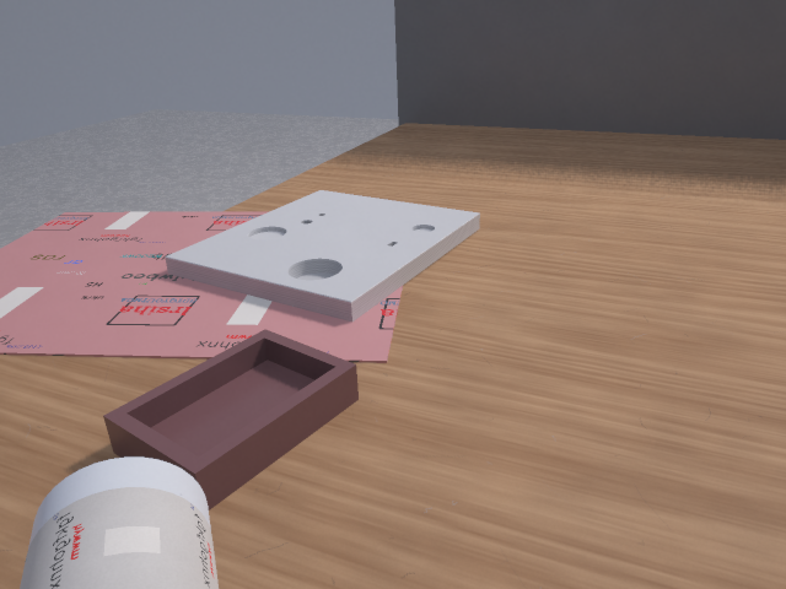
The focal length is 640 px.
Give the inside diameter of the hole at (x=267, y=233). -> Approximately 1.2in.
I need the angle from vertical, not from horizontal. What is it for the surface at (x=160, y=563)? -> Approximately 57 degrees.
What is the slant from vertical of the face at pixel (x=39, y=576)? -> Approximately 54 degrees.
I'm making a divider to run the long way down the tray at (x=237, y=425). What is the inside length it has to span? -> Approximately 3.2in.
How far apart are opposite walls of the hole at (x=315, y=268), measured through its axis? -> Approximately 1.5in.
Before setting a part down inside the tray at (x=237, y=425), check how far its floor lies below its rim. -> Approximately 0.5in.
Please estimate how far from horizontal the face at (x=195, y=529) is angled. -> Approximately 62 degrees.
